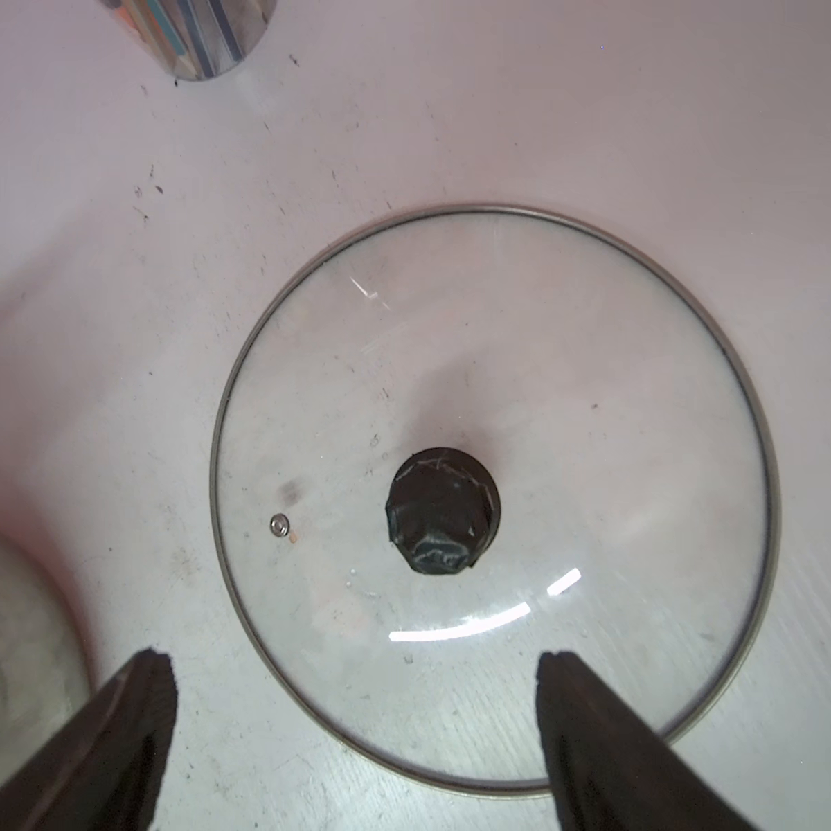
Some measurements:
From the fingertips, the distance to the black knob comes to 8 cm.
